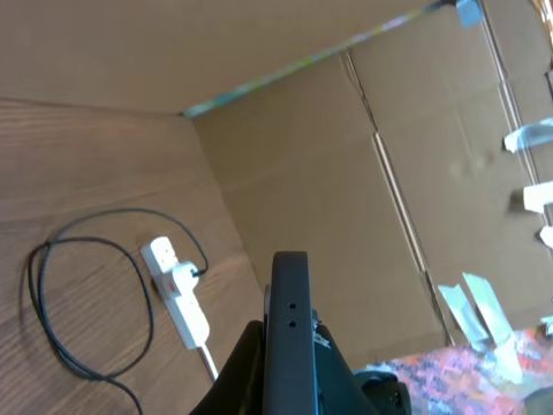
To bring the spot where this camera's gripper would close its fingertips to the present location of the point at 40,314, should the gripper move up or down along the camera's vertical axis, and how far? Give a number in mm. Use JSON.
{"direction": "down", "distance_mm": 93}

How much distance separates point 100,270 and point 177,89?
0.383 metres

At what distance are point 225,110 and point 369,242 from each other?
50.9cm

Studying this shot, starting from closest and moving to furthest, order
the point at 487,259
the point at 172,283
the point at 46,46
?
the point at 46,46
the point at 172,283
the point at 487,259

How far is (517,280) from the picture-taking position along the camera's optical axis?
899 millimetres

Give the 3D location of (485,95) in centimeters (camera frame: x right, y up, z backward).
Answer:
(47.9, 25.8, -83.1)

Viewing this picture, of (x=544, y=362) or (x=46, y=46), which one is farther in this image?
(x=544, y=362)

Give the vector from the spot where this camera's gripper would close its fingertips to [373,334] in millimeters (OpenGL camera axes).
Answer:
(262, -313, -911)

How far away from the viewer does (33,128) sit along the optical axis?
543mm

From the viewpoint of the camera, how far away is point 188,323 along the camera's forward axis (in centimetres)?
66.8

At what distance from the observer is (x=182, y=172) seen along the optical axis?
88.1cm

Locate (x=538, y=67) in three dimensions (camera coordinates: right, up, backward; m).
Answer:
(0.581, 0.311, -0.796)

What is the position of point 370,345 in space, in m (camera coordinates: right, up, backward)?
(0.258, -0.378, -1.014)

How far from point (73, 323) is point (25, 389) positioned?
9.2cm

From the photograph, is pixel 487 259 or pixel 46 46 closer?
pixel 46 46

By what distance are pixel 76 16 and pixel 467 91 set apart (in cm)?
78.6

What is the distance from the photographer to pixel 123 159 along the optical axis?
70.3cm

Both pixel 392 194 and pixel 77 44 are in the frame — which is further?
pixel 392 194

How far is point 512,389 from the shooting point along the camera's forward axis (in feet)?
3.208

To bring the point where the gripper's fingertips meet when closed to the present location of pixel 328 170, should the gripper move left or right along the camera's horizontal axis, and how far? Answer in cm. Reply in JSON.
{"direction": "right", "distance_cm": 13.0}

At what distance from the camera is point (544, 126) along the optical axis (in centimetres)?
81.5

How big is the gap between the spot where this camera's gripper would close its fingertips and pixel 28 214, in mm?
507

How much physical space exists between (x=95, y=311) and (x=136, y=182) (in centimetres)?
26.5

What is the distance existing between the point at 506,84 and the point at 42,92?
90.2 cm

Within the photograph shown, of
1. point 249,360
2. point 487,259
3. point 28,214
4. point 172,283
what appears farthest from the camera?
point 487,259

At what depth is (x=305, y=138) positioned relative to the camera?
0.949m

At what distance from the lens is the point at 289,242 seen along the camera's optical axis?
1011mm
